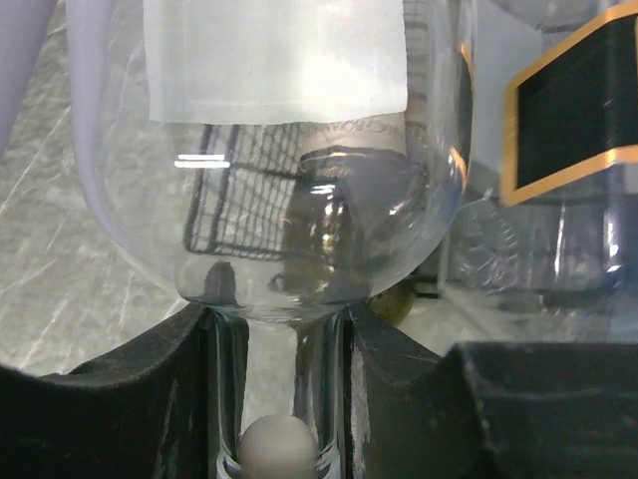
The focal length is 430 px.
The surface at [172, 41] appears at a camera distance of 121 millimeters.
The surface at [66, 418] appears at a camera distance of 46 millimeters.
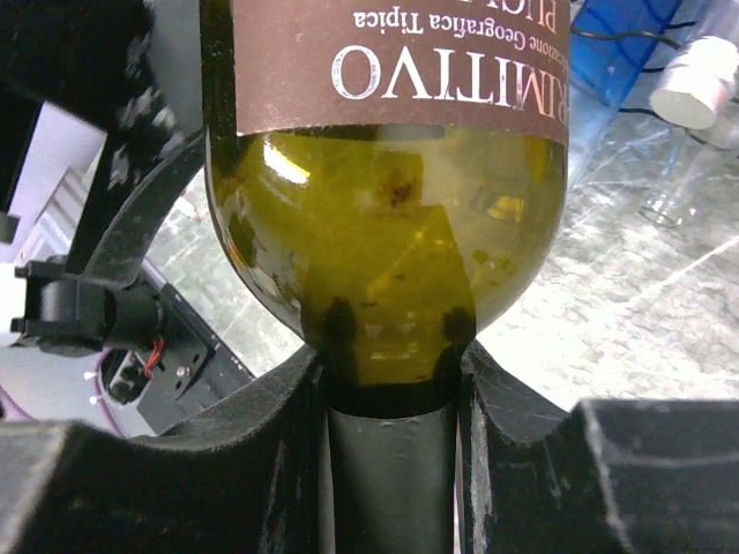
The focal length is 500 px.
The surface at [172, 189] appears at a camera distance of 176 millimeters.
The surface at [529, 382] appears at a camera distance of 388 millimeters.
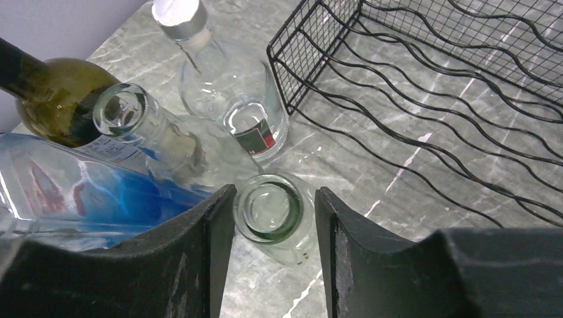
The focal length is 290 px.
The surface at [72, 114] appears at a camera distance of 215 millimeters.
The surface at [263, 148] appears at a camera distance of 349 millimeters.
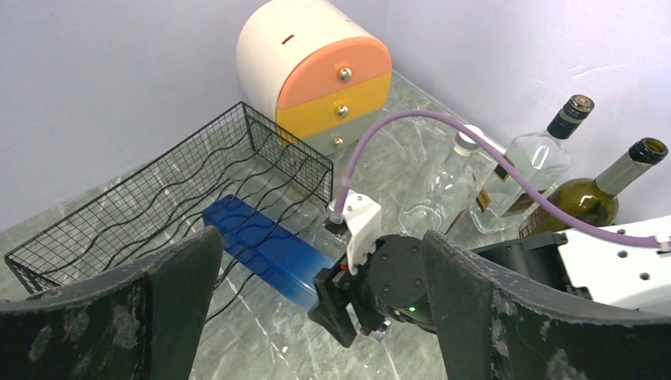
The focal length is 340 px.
The surface at [350, 148] appears at a camera distance of 718 millimeters.
The surface at [227, 64] appears at a camera distance of 649 millimeters.
